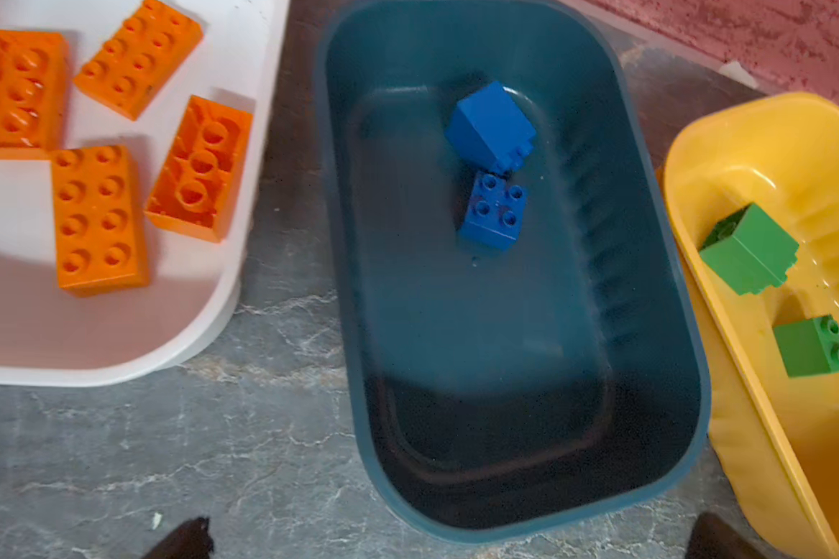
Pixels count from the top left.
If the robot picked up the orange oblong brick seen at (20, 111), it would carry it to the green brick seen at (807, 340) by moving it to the right in the frame.
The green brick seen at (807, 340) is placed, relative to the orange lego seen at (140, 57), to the right in this shot.
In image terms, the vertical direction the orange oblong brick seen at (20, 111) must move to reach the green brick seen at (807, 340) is down.
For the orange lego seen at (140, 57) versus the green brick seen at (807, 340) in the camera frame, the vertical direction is up.
